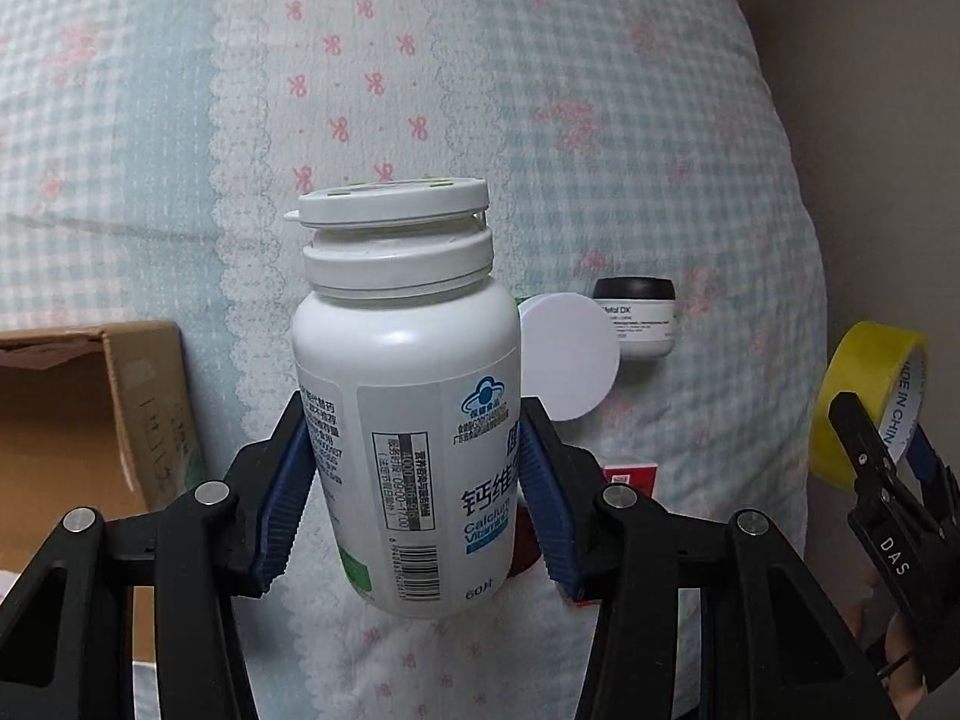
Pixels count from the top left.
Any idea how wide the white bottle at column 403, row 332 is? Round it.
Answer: 5 centimetres
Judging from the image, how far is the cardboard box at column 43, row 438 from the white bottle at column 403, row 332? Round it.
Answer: 31 centimetres
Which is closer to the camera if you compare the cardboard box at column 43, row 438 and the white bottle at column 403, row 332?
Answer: the white bottle
